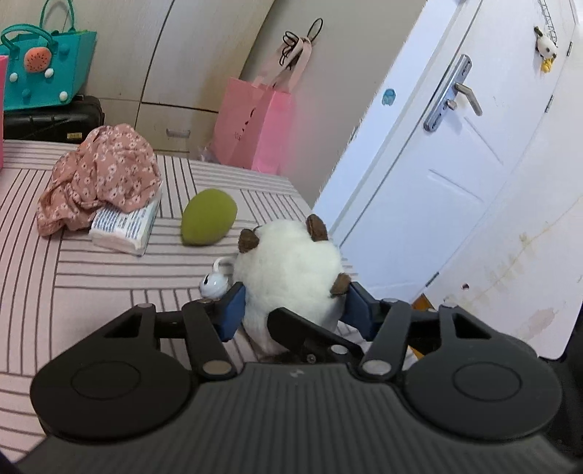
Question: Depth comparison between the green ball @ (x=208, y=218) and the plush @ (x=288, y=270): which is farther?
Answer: the green ball

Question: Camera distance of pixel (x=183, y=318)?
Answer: 0.088 meters

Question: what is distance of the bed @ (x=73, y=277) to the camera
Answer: 0.130 meters

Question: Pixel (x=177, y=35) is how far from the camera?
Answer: 0.680 meters

